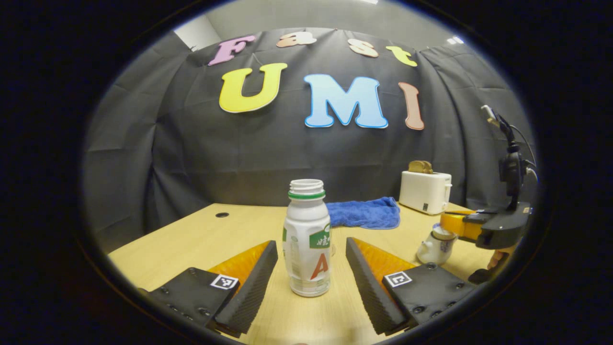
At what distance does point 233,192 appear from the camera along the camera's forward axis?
2.078ft

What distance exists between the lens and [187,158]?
1.947 ft

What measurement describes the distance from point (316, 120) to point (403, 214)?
56.6cm

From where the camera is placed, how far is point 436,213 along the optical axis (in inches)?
16.84

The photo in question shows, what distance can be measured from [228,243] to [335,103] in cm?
71.5

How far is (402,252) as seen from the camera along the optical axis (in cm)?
26.5

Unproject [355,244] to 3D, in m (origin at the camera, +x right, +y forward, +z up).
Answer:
(0.047, 0.132, -0.077)

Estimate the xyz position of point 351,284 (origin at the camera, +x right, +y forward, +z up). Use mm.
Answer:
(77, 192, -212)

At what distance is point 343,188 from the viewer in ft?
2.135

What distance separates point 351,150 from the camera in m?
0.635

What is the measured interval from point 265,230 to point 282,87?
26.05 inches

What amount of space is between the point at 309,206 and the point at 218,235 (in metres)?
0.372

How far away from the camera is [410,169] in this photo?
0.613 metres

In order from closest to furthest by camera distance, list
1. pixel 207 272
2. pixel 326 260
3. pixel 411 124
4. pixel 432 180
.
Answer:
pixel 207 272, pixel 326 260, pixel 432 180, pixel 411 124

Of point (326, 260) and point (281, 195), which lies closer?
point (326, 260)

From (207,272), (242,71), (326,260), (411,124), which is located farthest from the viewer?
(411,124)

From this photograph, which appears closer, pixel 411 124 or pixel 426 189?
pixel 426 189

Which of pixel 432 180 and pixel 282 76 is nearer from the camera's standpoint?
pixel 432 180

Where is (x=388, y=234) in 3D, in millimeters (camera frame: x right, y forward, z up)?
(233, 368, -190)

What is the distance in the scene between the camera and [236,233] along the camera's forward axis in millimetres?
397

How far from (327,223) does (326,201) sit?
0.500 meters

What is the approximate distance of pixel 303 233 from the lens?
14.9 cm

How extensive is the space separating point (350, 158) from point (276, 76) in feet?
1.841
